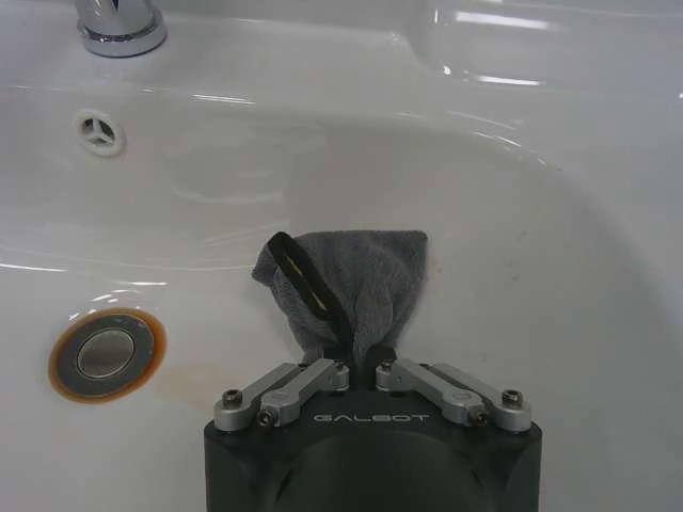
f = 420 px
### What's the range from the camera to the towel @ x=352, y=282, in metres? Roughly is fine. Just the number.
0.20

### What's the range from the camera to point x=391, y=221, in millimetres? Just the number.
253

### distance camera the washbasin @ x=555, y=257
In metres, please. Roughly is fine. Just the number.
0.19

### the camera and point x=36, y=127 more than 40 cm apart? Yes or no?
no

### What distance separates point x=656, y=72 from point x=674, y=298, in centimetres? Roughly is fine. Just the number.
17

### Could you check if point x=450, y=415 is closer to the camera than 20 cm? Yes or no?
yes

